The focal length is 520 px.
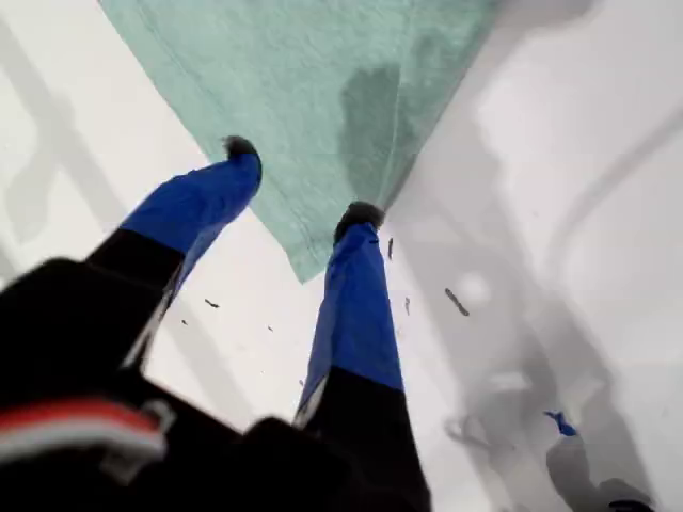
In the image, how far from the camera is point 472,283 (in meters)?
0.24

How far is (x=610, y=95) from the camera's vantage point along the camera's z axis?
7.24 inches

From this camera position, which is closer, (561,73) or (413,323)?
(561,73)

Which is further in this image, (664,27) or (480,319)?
(480,319)

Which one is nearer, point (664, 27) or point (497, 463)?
point (664, 27)

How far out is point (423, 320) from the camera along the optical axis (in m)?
0.25

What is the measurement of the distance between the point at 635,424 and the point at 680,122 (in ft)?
0.43

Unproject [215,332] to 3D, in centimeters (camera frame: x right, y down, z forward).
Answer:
(-8.0, 4.9, 34.0)

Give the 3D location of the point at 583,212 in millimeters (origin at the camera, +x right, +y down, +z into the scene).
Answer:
(95, -17, 203)

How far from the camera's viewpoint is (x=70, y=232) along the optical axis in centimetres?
38.3

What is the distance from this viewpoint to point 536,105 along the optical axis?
0.20 m

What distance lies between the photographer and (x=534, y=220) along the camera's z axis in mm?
212

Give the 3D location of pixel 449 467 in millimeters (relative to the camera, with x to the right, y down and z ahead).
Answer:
(60, 115, 286)

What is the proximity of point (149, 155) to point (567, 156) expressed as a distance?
9.09 inches

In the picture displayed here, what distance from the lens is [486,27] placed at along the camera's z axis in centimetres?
19.2

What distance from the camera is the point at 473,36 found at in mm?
194

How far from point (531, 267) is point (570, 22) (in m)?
0.09

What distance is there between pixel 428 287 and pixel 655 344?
9.4 centimetres

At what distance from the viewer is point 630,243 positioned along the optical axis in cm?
20.1

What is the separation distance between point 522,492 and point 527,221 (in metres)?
0.15

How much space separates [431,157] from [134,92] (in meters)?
0.18
